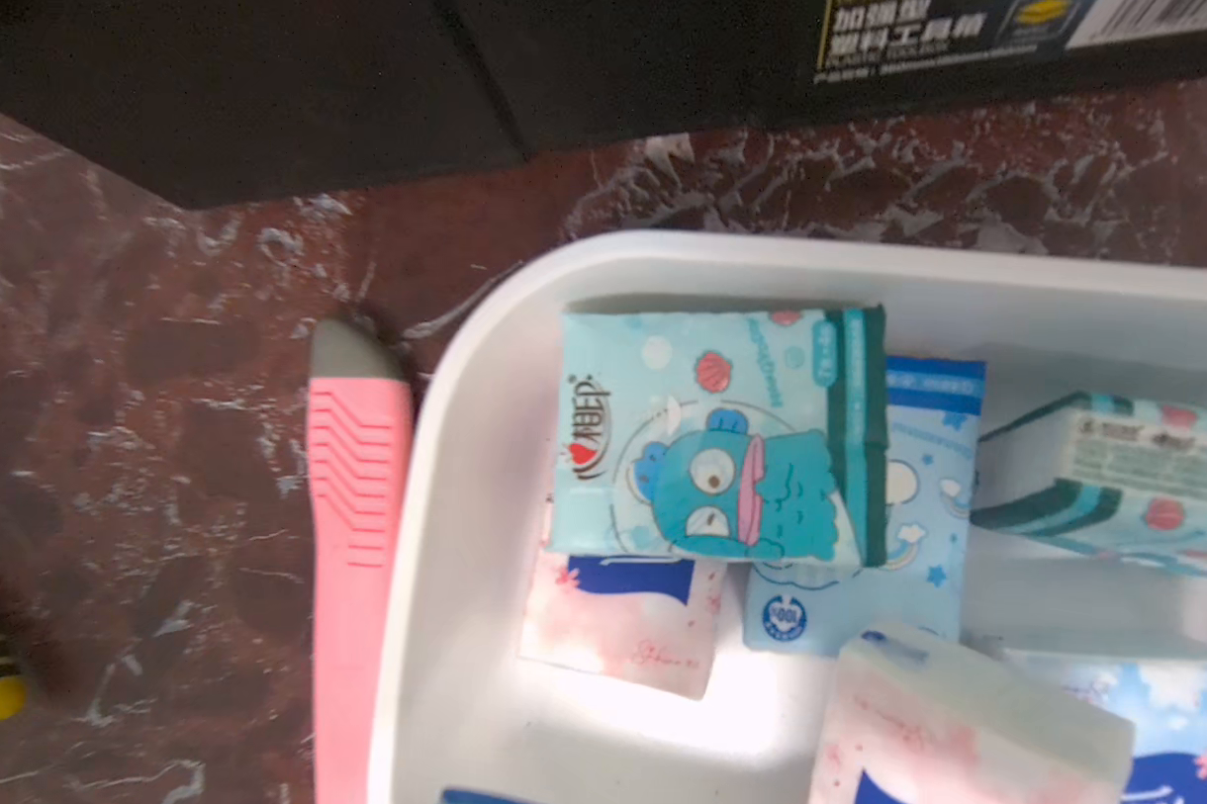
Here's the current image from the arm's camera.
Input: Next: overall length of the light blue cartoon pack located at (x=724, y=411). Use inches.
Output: 2.8 inches
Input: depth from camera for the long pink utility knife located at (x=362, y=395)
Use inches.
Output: 8.2 inches
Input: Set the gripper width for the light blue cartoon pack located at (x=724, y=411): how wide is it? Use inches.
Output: 2.0 inches
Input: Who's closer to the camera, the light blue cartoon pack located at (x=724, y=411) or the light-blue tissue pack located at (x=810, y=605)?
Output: the light blue cartoon pack
